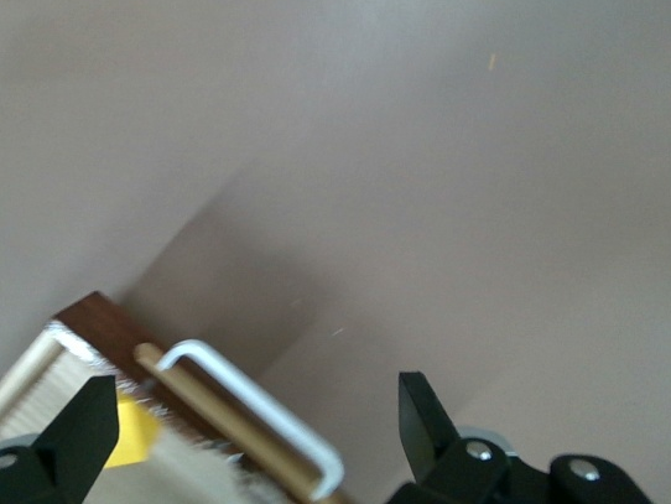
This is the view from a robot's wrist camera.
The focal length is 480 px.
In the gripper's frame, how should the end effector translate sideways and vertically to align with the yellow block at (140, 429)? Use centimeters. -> 9.7 cm left; 12.1 cm down
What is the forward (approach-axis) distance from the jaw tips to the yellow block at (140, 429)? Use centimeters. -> about 17.1 cm
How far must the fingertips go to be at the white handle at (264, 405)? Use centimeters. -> about 21.0 cm
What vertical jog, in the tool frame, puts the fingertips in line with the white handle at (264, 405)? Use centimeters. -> 10.8 cm down
